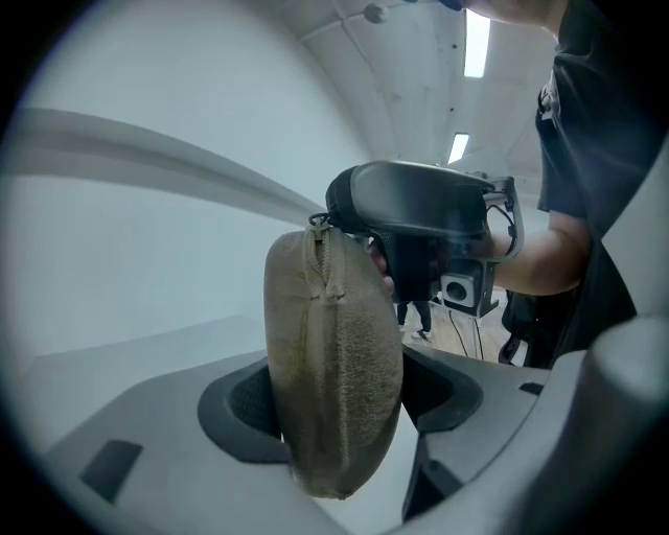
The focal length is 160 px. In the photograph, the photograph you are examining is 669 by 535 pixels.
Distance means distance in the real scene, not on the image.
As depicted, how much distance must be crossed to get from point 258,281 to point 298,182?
73.6cm

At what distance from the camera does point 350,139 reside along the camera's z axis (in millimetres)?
1857

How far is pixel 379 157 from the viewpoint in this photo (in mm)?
2983

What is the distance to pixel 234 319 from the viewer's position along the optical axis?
0.72m

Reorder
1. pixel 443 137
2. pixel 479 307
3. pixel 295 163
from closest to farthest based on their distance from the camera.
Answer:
pixel 479 307
pixel 295 163
pixel 443 137

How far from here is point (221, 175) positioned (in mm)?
663

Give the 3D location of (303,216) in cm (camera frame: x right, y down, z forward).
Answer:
(-30.8, -45.7, 134.6)

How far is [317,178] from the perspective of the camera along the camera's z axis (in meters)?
1.23

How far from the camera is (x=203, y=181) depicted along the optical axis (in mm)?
586

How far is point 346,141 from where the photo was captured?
1745 mm

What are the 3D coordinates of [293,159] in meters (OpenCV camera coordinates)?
(-0.315, -0.761, 0.953)

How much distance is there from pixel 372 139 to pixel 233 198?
289.6 centimetres

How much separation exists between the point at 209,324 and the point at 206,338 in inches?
5.99

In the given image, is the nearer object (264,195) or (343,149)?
(264,195)

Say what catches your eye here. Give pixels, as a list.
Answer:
- glasses case (336, 366)

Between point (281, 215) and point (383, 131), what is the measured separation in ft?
8.57

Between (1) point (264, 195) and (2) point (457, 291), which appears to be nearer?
(2) point (457, 291)

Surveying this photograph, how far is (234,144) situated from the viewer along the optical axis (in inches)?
22.32
